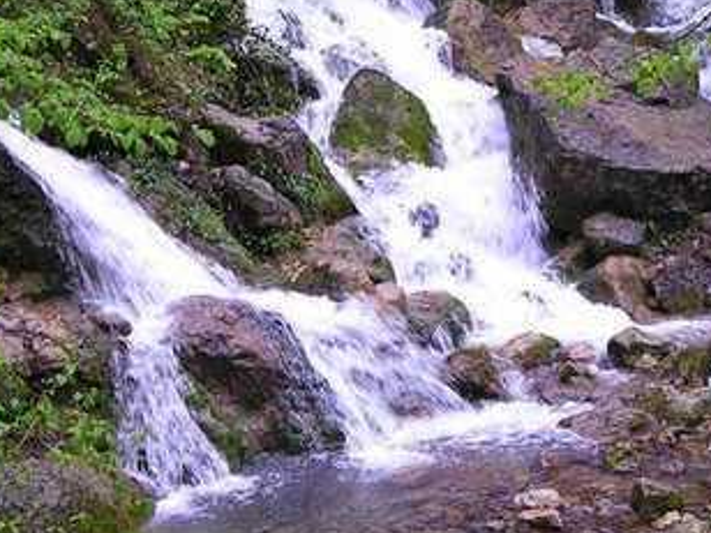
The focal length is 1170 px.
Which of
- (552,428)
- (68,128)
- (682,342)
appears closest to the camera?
(68,128)

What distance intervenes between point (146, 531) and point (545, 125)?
30.7 feet

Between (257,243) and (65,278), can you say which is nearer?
(65,278)

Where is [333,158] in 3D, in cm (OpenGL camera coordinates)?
(-30, 147, -1583)

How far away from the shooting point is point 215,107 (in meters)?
14.5

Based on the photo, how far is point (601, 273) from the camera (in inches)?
575

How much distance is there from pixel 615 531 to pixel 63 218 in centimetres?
578

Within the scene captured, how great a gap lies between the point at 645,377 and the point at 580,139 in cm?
465

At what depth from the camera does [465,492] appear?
30.0ft

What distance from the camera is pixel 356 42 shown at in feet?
59.4

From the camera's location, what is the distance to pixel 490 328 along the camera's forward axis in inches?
531

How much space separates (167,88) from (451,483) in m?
6.44

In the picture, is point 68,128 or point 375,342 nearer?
point 68,128

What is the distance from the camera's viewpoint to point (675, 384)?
38.0 ft

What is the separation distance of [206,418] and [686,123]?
31.7 ft

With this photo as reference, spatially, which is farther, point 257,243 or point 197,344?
point 257,243

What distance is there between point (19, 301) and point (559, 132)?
316 inches

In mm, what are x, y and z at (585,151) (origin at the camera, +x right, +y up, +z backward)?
(3018, 1527, -15566)

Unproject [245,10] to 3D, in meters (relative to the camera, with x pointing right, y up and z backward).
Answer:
(-1.54, 3.60, -16.27)

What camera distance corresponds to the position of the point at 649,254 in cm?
1513

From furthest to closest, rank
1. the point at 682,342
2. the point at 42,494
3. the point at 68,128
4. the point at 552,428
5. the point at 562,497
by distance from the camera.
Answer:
the point at 682,342, the point at 552,428, the point at 562,497, the point at 42,494, the point at 68,128

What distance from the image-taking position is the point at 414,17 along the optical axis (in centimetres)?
1998

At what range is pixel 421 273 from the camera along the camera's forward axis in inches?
574
